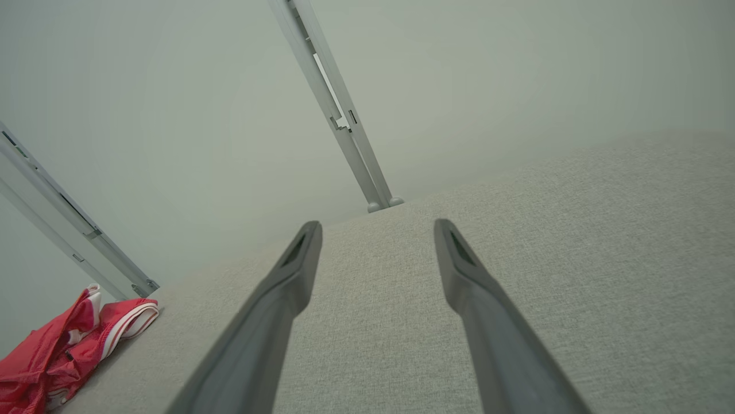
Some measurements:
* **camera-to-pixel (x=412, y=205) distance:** 18.5 in
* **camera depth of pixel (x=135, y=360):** 15.8 in
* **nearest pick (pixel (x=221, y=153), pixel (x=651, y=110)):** pixel (x=651, y=110)
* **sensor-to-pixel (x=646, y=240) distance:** 9.3 in
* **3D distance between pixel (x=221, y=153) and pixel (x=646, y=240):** 34.7 in
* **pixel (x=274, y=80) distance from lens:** 26.9 in
